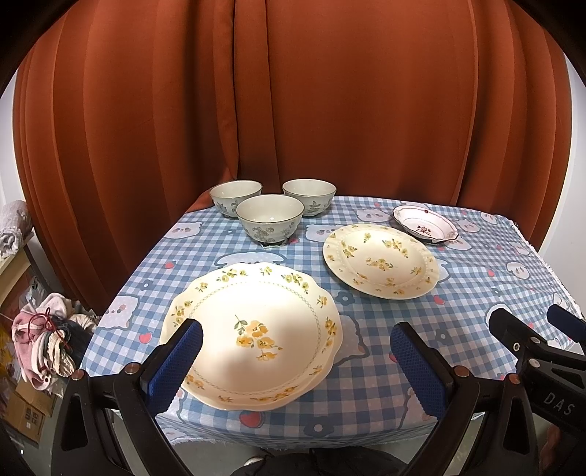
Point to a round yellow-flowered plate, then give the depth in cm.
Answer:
(381,262), 39.0 cm

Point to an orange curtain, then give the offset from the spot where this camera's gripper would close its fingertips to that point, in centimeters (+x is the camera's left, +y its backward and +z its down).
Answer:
[293, 110], offset (0.5, -36.2, -40.8)

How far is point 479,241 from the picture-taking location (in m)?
0.482

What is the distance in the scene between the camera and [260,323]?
280 mm

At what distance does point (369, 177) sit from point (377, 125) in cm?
16.0

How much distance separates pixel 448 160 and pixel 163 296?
2.669ft

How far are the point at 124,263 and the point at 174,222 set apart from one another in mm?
316

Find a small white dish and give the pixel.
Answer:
[425,222]

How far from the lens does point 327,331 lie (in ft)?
0.820

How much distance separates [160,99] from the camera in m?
0.408

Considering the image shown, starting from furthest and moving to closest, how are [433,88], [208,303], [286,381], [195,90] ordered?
1. [195,90]
2. [433,88]
3. [208,303]
4. [286,381]

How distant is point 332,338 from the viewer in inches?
9.34

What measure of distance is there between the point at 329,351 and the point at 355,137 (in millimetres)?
544

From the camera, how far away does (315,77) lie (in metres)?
0.436

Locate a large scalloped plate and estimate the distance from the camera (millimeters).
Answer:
(256, 333), 267 millimeters

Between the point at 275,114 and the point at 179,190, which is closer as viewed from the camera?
the point at 275,114

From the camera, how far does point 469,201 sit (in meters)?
0.622

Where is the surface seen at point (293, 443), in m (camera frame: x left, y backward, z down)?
(0.002, -0.178, 0.199)

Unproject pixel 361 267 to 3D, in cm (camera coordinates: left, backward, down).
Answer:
(-11.3, -37.6, 1.9)

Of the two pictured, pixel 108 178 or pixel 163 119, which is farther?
pixel 108 178

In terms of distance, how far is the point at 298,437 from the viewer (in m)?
0.172
